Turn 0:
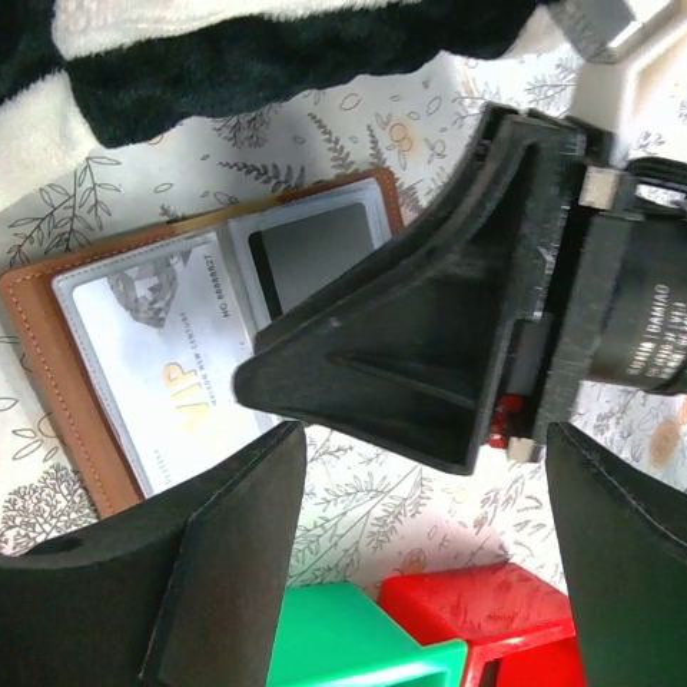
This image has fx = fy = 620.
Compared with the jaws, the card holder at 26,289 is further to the left in the image.
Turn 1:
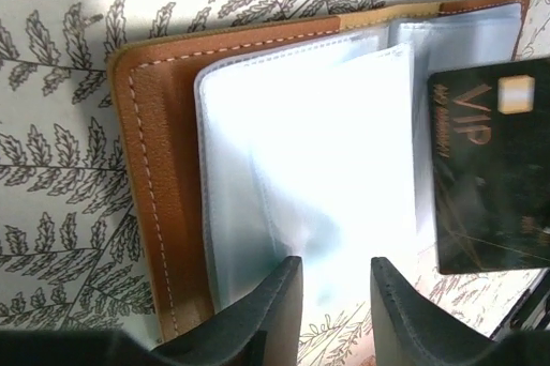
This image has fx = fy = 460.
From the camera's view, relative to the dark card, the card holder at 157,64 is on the left.
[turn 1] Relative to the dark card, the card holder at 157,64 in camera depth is closer.
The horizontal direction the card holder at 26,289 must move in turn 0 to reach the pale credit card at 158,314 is right.
